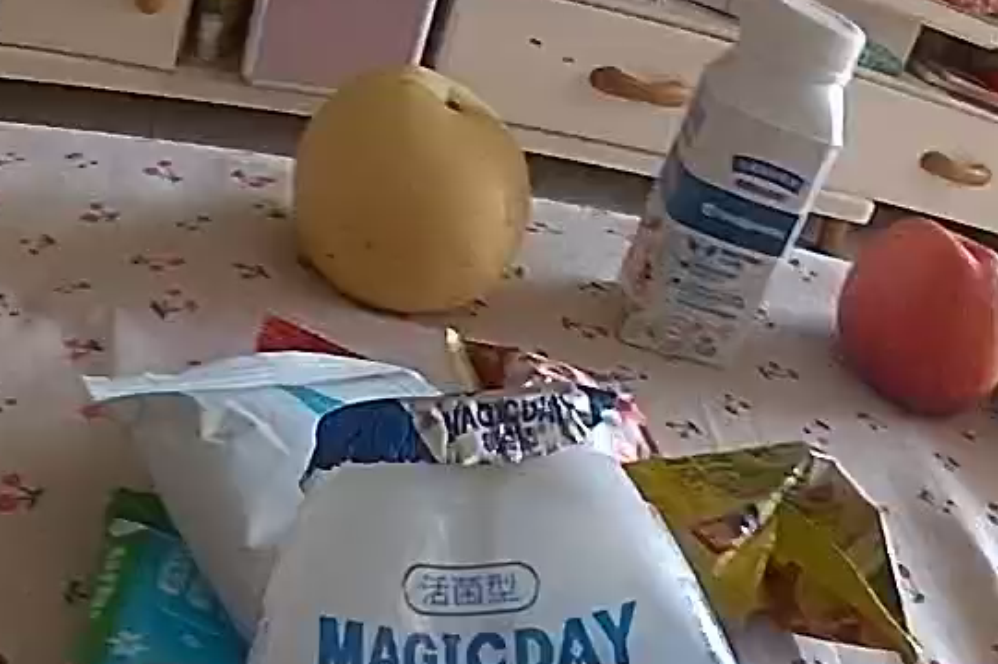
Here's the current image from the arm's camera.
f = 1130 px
camera-to-green packet at pixel (144, 604) distance (cm) ... 23
white capped bottle (x, y) ... (746, 179)
required jaw opening for the pear (cm) ... 8
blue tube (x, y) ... No blue tube visible
